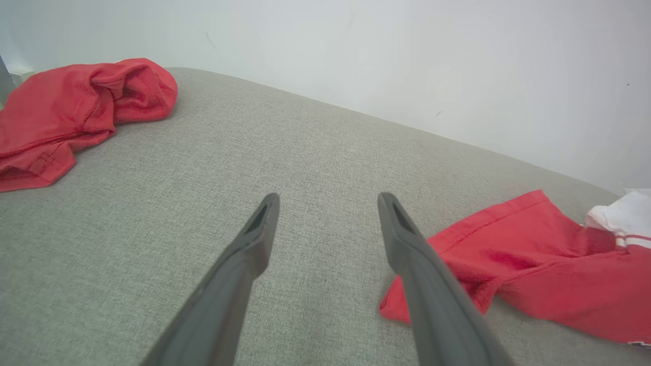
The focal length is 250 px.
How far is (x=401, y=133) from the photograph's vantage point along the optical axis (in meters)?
0.418

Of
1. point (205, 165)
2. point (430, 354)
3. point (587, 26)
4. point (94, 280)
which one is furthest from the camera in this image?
point (587, 26)

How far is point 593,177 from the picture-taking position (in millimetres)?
656

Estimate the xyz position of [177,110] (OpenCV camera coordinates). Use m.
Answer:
(-0.193, -0.109, 0.312)

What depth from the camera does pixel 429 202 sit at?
0.914 feet

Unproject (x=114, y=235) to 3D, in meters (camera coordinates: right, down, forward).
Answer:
(-0.162, 0.032, 0.181)

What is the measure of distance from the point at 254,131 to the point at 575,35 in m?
0.694

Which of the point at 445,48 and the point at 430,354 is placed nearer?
the point at 430,354

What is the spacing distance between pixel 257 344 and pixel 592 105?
2.808 feet

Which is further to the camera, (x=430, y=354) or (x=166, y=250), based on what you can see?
(x=166, y=250)

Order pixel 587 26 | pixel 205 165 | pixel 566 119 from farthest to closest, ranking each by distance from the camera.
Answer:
1. pixel 566 119
2. pixel 587 26
3. pixel 205 165

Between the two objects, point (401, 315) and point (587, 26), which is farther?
point (587, 26)

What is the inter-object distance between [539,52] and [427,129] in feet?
0.913

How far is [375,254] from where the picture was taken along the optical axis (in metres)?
0.215

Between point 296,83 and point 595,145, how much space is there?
800 mm

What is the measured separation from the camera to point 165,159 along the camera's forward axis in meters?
0.241

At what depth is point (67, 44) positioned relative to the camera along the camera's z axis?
0.610 meters

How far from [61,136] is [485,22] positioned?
2.347 feet

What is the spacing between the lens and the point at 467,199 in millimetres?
301

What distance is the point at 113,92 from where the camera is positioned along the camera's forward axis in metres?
0.242

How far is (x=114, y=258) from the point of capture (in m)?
0.171

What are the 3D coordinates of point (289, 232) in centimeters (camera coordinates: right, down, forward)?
(-3.2, 3.4, 21.2)

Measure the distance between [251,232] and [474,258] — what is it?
0.224 metres
